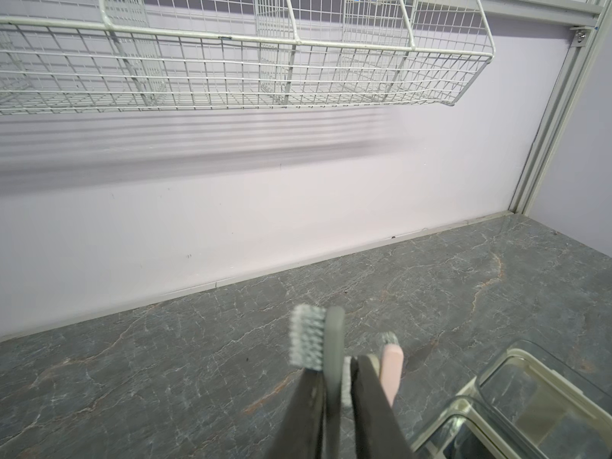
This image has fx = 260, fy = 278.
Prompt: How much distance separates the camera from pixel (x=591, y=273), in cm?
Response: I'd say 41.0 cm.

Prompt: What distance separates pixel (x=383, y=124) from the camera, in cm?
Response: I'd say 43.5 cm.

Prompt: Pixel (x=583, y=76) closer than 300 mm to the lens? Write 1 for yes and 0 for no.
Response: 0

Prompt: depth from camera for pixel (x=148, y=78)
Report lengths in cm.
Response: About 19.9 cm from the camera.

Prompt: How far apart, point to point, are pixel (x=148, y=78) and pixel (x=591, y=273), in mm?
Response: I get 684 mm.

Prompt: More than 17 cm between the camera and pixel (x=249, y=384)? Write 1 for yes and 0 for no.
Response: 1

